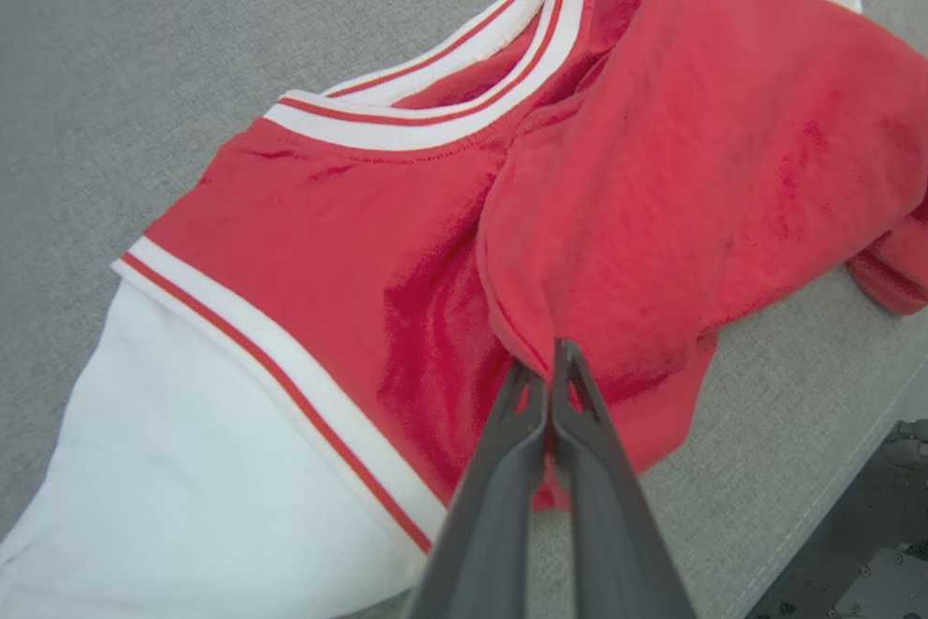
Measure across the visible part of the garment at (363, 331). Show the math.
Actual size ~ 35.3 cm
Opposite edges: (37, 495), (918, 54)
Size in the image = sqrt((918 - 37)**2 + (495 - 54)**2) = 985 px
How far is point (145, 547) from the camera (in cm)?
13.8
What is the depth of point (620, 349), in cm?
13.9
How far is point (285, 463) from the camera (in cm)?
15.1
